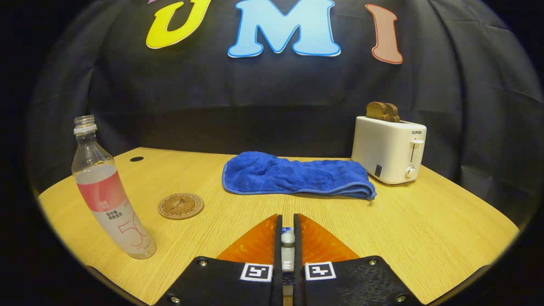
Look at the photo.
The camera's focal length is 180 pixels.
Can you tell me which is farther away, the round wooden coaster at (x=180, y=206) or the point at (x=288, y=238)? Answer in a sentence.
My answer is the round wooden coaster.
If you stretched a string from the white toaster at (x=389, y=154) straight to the point at (x=288, y=238), how long would it be (mm)? Tell me briefly.
Estimated: 337 millimeters.
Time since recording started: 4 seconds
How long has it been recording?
It has been recording for 4 seconds.
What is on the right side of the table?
A white toaster
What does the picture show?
A gripper faces a wooden table holding a bottle, a round coaster, a blue towel and a white toaster with bread in it, with colorful letters on a black backdrop behind.
